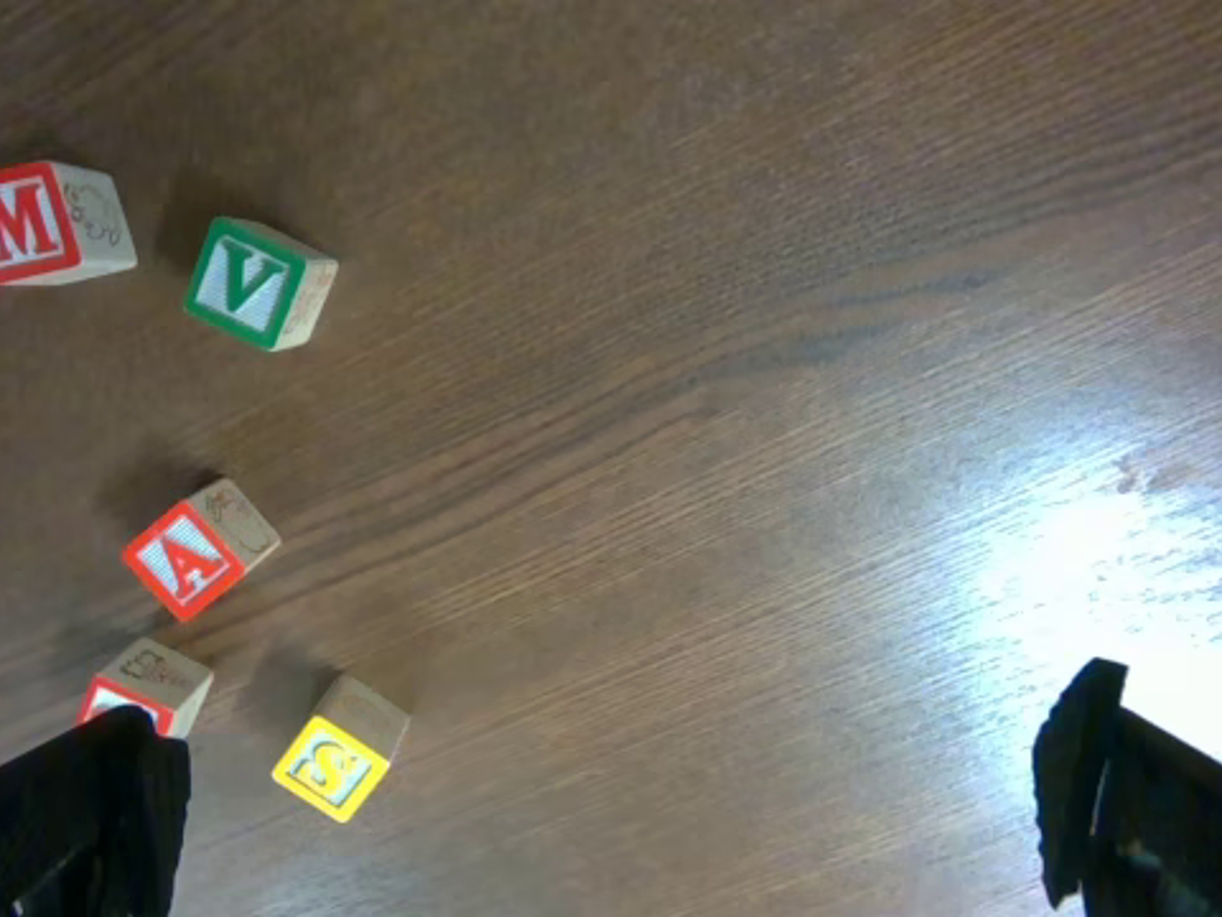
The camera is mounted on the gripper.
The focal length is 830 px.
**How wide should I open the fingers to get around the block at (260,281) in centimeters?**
3.6 cm.

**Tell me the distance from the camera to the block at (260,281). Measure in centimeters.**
23.9 cm.

